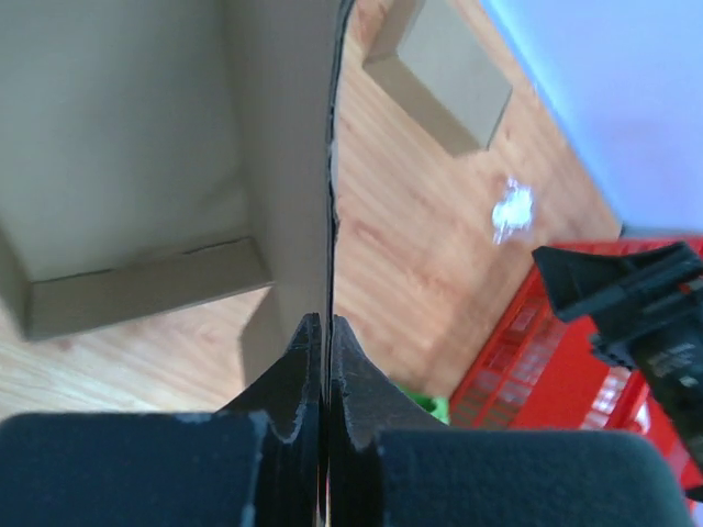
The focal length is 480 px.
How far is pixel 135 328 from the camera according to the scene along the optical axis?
417 mm

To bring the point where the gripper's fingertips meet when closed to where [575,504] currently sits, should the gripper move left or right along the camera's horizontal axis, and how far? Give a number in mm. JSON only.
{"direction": "right", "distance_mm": 23}

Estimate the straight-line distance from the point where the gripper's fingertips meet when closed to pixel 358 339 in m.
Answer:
0.436

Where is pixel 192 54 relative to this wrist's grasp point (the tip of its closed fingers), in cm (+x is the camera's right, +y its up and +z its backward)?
(-8.4, 14.1, -12.3)

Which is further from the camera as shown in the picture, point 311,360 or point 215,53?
point 215,53

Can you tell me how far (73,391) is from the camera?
39.2 centimetres

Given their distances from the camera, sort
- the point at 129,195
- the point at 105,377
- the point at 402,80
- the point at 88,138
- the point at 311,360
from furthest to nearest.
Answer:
the point at 402,80
the point at 105,377
the point at 129,195
the point at 88,138
the point at 311,360

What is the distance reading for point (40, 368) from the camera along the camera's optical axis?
1.228 ft

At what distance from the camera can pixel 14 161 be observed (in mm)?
289

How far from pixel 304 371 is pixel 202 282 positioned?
0.272m

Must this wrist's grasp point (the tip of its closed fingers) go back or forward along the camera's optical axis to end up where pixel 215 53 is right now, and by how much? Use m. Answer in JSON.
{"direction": "forward", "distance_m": 0.122}

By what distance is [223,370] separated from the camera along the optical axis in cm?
47.5

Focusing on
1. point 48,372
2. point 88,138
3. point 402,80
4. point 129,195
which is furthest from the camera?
point 402,80

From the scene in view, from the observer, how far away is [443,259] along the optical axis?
0.648 m

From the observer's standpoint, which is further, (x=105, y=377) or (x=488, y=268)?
(x=488, y=268)

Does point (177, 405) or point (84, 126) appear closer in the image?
point (84, 126)

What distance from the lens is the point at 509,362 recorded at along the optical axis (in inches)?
26.43

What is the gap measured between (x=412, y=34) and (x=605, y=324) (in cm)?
33.7

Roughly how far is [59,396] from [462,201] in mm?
520

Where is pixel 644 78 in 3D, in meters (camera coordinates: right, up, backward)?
(0.389, 0.246, -0.646)

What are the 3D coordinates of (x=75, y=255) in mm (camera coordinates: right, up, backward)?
(-203, 6, -339)

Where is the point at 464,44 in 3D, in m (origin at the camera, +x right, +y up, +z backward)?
(0.127, 0.248, -0.543)

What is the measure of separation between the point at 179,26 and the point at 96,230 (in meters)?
0.156

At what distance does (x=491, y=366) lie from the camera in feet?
2.261

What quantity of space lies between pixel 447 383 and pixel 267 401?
0.646 meters

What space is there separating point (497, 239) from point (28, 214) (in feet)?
1.943

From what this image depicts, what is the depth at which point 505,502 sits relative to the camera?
31 mm
